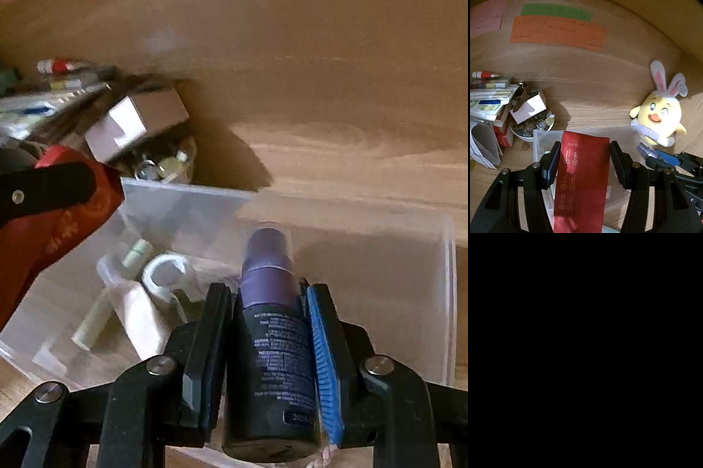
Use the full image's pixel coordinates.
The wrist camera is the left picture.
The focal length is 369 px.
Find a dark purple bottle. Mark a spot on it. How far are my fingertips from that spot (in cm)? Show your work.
Where the fingertips would meet: pixel (267, 306), depth ≈ 12.9 cm
Dark purple bottle: pixel (271, 347), depth ≈ 9.2 cm
Forward = object depth − fingertip depth = 9.2 − 12.9 = -3.7 cm
Right of the fingertips ≈ 0.1 cm
Down from the fingertips ≈ 0.1 cm
Distance = √(forward² + right² + down²) = √((-3.7)² + 0.1² + 0.1²) = 3.7 cm
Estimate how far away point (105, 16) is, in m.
0.311
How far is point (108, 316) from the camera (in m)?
0.253
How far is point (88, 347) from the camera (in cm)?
23.1
